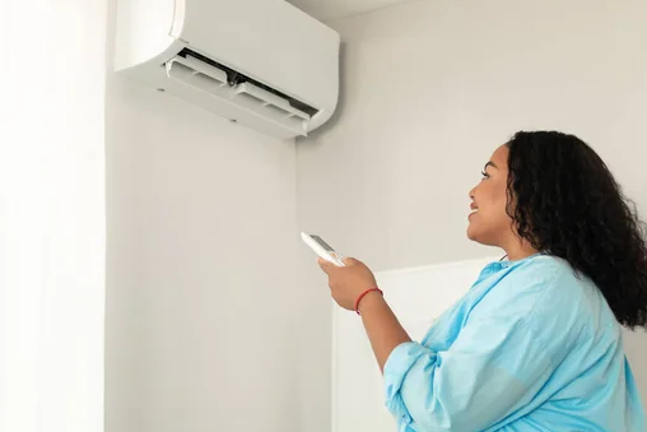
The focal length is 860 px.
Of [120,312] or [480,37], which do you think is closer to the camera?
[120,312]

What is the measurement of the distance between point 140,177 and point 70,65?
0.31 meters

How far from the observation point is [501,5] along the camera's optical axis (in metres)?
1.93

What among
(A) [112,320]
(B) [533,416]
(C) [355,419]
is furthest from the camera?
(C) [355,419]

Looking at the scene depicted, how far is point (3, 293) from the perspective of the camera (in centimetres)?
130

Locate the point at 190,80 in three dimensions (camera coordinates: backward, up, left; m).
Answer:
(-1.77, 0.28, 0.27)

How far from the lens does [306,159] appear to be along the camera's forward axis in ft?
7.12

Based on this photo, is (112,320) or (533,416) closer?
(533,416)

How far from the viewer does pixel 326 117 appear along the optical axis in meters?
2.06

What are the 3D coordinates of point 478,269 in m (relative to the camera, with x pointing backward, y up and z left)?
(-1.83, -0.11, -0.33)

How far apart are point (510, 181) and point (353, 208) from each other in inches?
29.8

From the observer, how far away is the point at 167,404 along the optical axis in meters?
1.71

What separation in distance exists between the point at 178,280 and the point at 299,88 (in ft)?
1.68

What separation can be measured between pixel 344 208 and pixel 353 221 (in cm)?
4

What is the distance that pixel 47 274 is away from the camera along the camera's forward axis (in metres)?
1.38

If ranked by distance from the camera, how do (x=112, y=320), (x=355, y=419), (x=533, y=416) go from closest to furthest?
(x=533, y=416), (x=112, y=320), (x=355, y=419)

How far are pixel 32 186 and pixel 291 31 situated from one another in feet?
2.51

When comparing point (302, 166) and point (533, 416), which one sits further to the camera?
point (302, 166)

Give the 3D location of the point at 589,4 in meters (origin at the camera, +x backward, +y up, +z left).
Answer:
(-1.81, 0.45, -0.56)

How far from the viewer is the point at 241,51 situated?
179 centimetres

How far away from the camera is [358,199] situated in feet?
6.74

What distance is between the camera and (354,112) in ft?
6.93

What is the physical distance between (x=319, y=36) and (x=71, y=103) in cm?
71
